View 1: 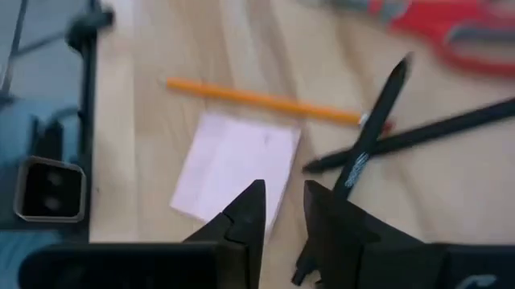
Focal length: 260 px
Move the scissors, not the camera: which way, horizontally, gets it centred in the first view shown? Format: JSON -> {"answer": "left"}
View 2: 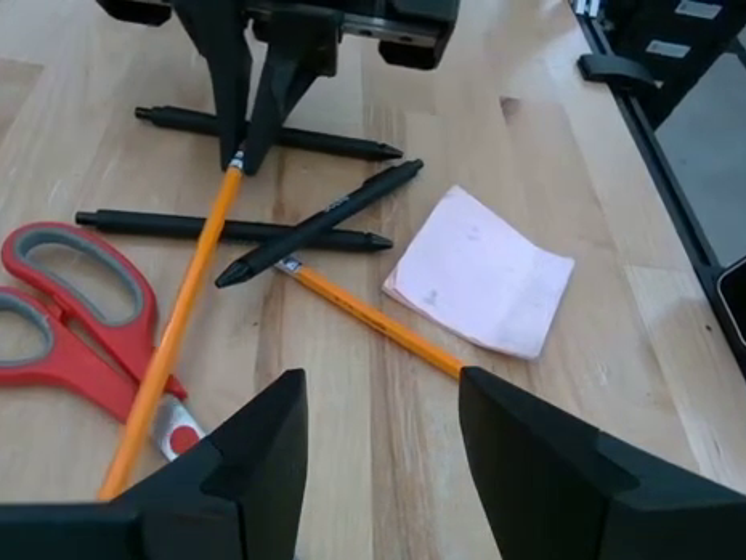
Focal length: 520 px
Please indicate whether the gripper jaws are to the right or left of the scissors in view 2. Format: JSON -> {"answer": "right"}
